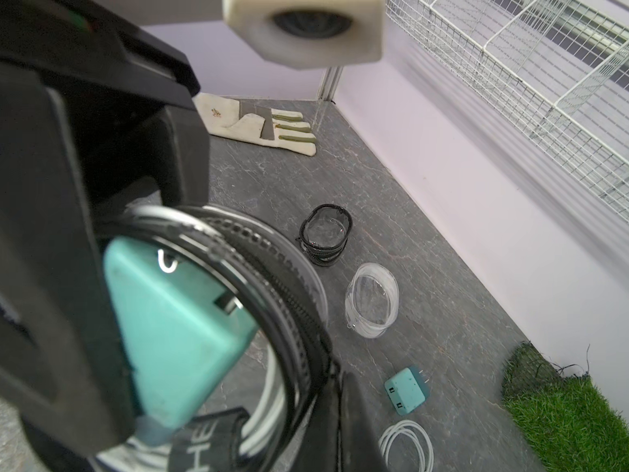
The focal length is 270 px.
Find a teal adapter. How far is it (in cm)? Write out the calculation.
Pixel: (407, 391)
Endpoints: (390, 399), (424, 381)
Apparent size = √((424 - 390)² + (399 - 381)²) = 38 px
Physical size ≈ 5.2 cm
Depth = focal length · physical size / apparent size = 270 · 5.2 / 38 = 36.9 cm
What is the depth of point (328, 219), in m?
0.515
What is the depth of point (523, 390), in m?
0.433
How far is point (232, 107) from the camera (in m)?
0.593
